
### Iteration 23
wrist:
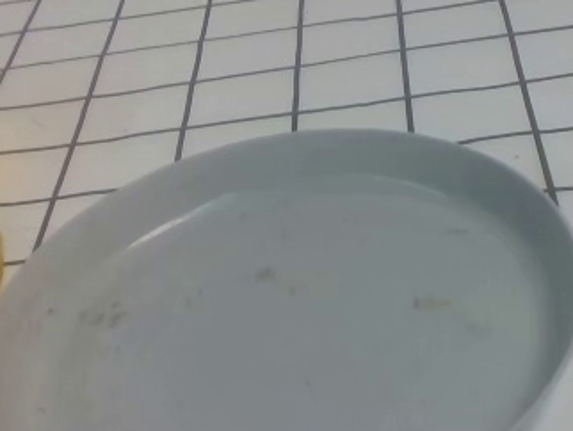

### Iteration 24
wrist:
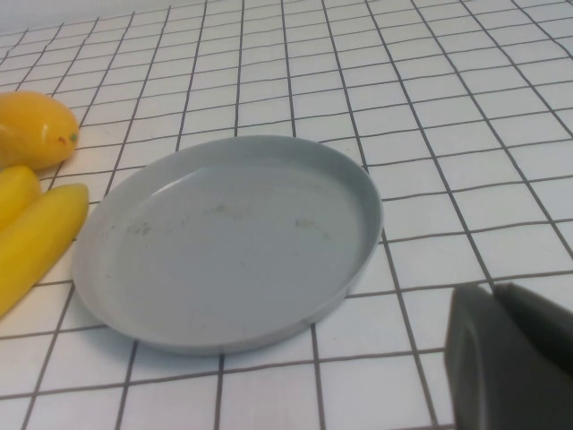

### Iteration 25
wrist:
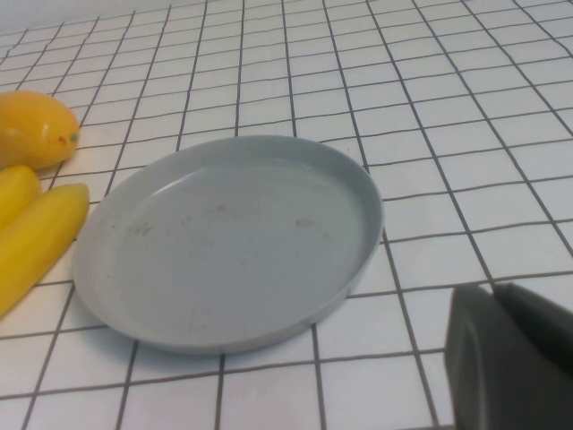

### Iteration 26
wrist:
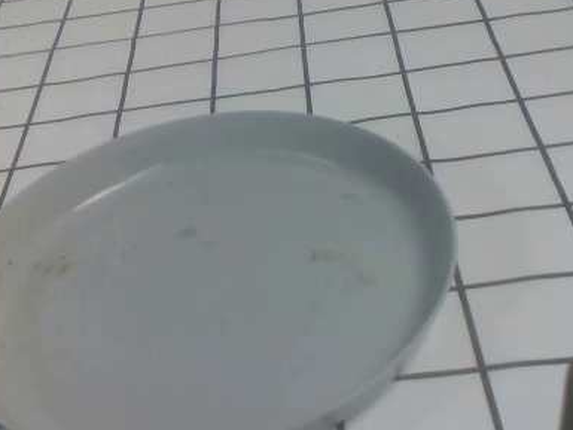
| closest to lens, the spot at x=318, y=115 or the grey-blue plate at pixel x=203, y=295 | the grey-blue plate at pixel x=203, y=295 |
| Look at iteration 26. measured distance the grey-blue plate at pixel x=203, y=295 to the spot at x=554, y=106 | 195 mm |
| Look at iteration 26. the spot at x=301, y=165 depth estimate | 412 mm |
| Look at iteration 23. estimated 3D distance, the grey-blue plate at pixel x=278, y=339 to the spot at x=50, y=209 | 139 mm |
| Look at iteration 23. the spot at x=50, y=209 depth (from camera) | 452 mm |
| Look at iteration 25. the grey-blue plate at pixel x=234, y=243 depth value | 353 mm |
